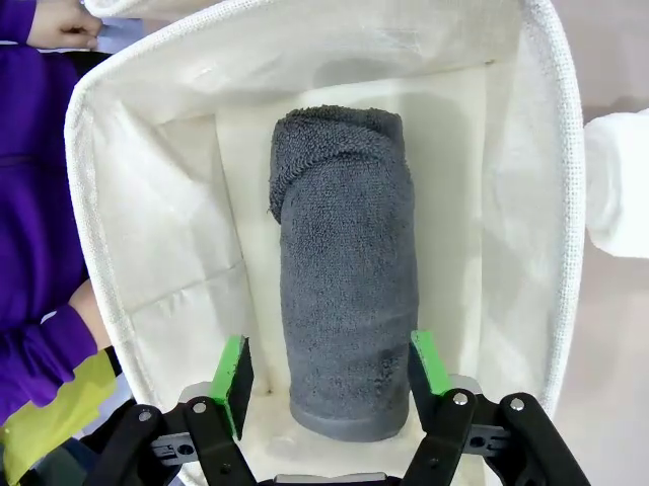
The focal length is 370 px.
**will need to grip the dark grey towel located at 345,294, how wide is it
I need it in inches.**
2.9 in

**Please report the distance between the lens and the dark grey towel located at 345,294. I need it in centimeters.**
18.3 cm

